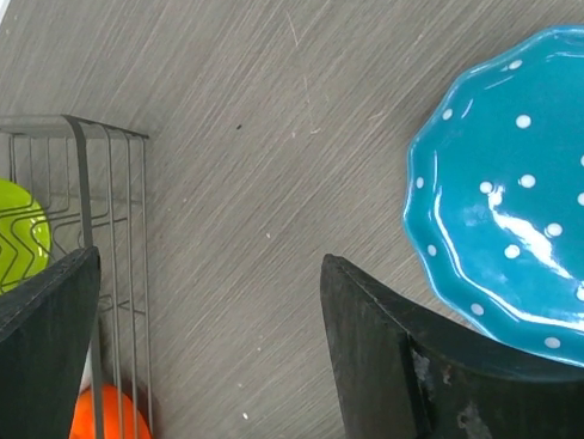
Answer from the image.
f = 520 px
- camera distance difference the surface at (311, 122) vs the surface at (480, 421): 13.4 in
- camera distance difference the surface at (185, 293) vs the surface at (44, 424): 15.3 in
- camera distance difference the surface at (272, 310) vs the surface at (455, 410): 14.8 in
- est. distance the surface at (185, 293) to the surface at (455, 410): 17.2 in
- distance from camera to the surface at (229, 408): 19.1 in
- point-to-point distance the surface at (311, 122)–the surface at (480, 421): 14.0 in
- real distance the surface at (272, 310) to the surface at (229, 408): 4.5 in
